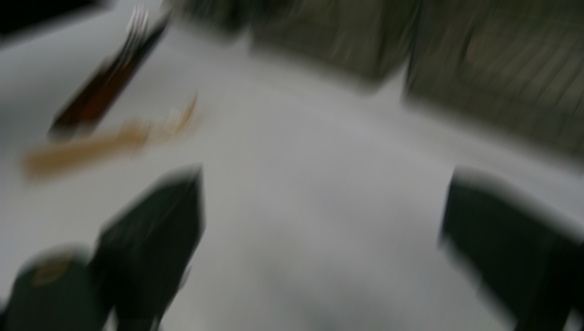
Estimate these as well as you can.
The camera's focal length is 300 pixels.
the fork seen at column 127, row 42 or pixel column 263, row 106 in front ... Pixel column 263, row 106
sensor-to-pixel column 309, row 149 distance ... 19.4 cm
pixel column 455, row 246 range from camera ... 8.8 cm
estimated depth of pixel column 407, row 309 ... 12.3 cm
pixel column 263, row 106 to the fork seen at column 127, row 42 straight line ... 24.4 cm
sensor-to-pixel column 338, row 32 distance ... 21.4 cm
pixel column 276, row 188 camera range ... 17.7 cm
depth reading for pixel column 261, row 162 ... 19.3 cm
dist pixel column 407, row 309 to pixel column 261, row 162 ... 11.5 cm
